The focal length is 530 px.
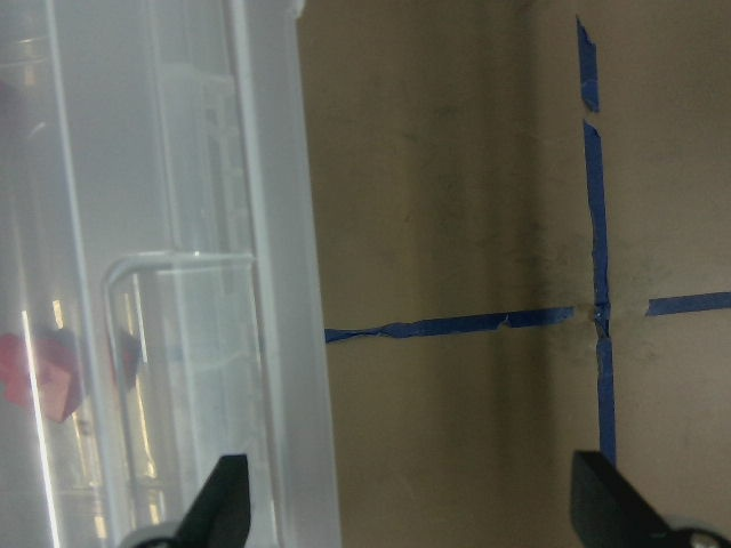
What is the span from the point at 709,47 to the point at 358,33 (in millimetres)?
206

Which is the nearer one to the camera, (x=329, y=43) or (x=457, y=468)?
(x=329, y=43)

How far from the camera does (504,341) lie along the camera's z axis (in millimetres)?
319

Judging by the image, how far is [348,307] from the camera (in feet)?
1.033

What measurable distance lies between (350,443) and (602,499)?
0.214 metres

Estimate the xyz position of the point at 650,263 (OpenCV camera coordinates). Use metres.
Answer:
(0.167, -0.004, 0.317)

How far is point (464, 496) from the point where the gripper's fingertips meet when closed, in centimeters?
19.1

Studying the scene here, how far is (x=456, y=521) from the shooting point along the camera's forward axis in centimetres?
32.8

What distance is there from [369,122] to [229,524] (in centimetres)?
23.4

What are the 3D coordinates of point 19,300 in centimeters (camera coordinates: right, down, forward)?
(-19.4, 1.7, 28.9)

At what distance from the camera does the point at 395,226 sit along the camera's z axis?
311 millimetres

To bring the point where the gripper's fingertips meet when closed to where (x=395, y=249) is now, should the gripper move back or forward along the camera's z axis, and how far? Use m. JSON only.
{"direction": "forward", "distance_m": 0.153}

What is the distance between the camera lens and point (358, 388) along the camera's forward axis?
319 millimetres

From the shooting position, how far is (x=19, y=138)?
0.282 metres

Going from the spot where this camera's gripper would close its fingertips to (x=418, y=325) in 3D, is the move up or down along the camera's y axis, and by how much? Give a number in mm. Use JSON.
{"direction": "up", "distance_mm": 27}

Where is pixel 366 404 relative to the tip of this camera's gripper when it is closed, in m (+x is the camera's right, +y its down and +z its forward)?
(-0.015, 0.021, 0.161)

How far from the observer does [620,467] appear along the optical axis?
32.8cm

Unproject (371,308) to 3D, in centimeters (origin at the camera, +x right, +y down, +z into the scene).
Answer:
(0.0, 2.3, 31.5)

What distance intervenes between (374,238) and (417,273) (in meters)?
0.033

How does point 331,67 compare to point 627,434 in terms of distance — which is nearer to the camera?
point 331,67

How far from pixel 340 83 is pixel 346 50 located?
19 millimetres

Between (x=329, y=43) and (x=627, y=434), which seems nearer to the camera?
(x=329, y=43)

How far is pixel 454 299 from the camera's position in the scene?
31.6 centimetres

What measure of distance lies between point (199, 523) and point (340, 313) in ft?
0.675

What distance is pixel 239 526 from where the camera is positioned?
13.6 cm
